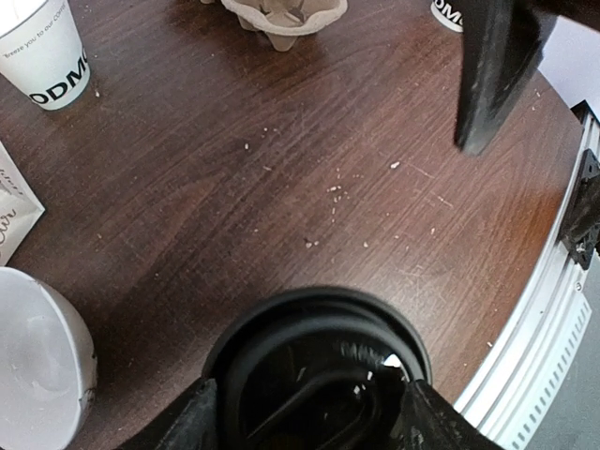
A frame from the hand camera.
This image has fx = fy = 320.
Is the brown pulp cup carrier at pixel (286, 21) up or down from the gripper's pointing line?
Up.
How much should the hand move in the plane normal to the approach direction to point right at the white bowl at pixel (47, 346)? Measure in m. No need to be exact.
Left: 0.19 meters; down: 0.05 meters.
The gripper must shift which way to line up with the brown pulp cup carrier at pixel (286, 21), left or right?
Left.
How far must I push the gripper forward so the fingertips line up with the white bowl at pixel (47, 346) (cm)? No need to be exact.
5 centimeters.
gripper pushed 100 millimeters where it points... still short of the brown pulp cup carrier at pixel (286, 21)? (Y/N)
Y.
